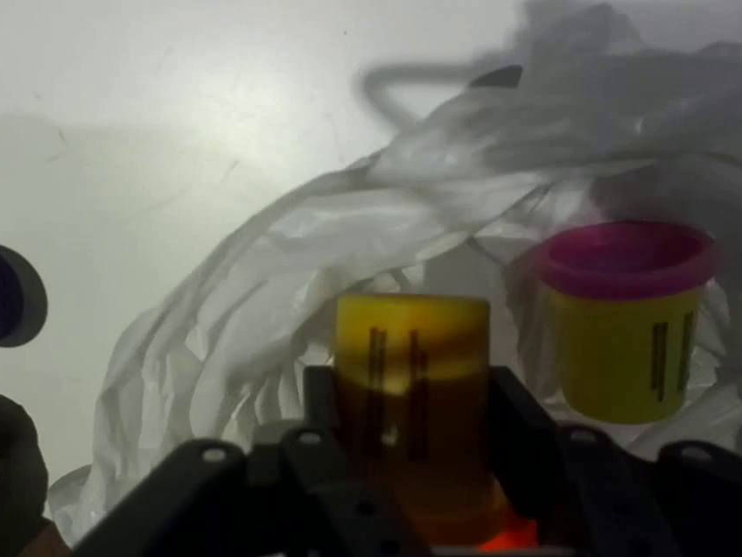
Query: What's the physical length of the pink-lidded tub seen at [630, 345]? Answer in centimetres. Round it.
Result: about 7 cm
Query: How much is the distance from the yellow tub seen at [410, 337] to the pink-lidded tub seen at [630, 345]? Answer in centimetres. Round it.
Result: about 8 cm
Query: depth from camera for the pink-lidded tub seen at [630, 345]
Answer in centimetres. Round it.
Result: about 19 cm
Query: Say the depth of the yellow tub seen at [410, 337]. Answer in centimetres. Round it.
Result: about 16 cm
